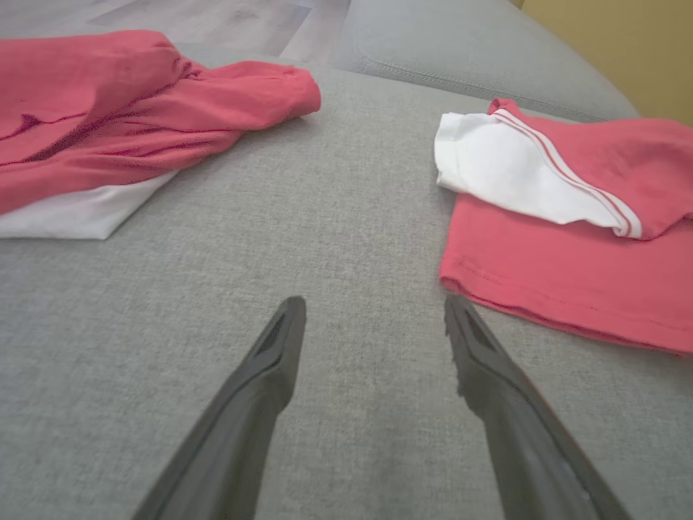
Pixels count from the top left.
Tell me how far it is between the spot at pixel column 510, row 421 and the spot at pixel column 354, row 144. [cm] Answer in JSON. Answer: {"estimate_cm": 21.5}
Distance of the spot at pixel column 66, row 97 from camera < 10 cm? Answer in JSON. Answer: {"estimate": false}
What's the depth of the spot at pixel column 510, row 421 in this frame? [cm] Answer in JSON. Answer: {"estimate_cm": 6.4}
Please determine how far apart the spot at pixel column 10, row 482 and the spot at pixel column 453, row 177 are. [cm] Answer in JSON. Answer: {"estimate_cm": 23.4}
